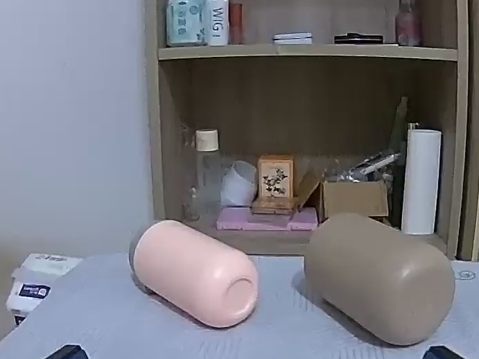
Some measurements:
- the pink cup aperture needed (meters): 0.058
- camera range to the pink cup (meters): 0.372
